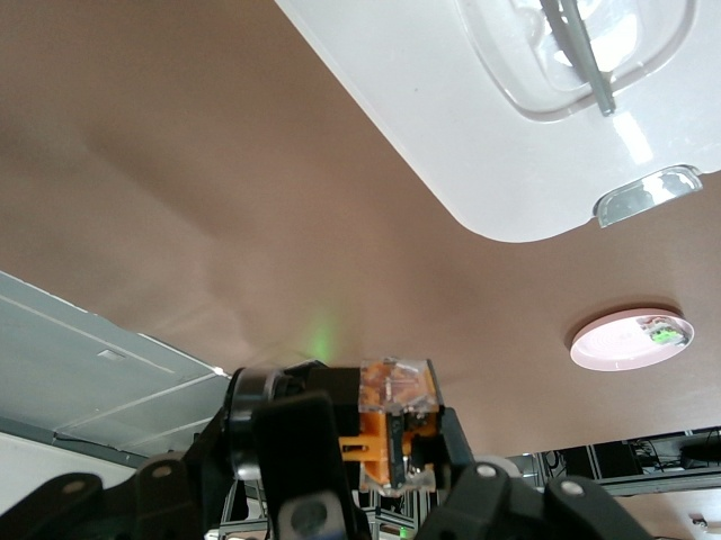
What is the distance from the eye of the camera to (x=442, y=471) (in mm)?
134

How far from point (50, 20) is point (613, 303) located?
74.7 centimetres

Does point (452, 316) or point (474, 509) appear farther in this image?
point (452, 316)

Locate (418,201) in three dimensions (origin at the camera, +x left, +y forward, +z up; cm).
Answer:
(-6.3, 50.8, 8.5)

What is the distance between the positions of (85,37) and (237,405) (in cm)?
40.1

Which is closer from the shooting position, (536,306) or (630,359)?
(536,306)

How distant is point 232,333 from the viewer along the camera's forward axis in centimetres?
75.6

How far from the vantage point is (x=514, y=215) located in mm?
317

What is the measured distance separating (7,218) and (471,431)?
1.026m

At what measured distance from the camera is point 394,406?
130 millimetres

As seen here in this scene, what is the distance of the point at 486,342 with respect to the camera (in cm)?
75.4

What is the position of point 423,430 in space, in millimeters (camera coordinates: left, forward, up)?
(-18, 134, -48)

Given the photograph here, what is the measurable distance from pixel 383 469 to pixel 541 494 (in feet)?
0.144

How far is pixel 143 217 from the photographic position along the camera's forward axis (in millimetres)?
545

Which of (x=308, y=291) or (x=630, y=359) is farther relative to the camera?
(x=630, y=359)

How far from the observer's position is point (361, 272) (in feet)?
2.022

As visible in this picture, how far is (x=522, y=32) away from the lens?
8.75 inches
